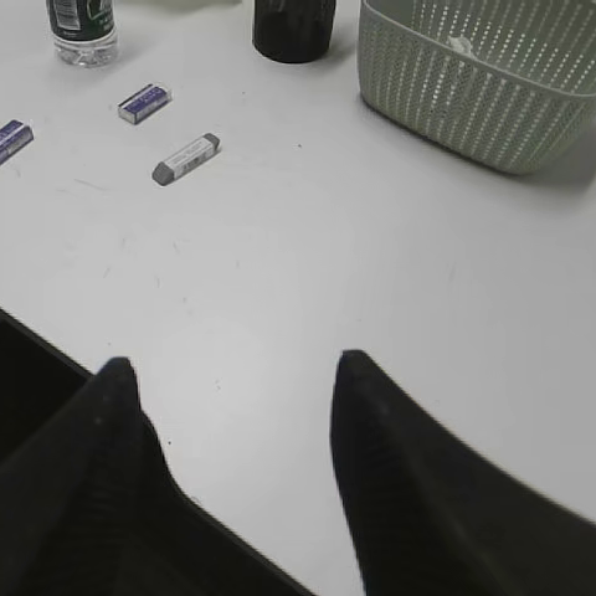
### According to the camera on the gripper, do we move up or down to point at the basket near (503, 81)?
Up.

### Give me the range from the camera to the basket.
17.2 inches.

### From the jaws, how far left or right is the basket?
7.7 inches to the right.

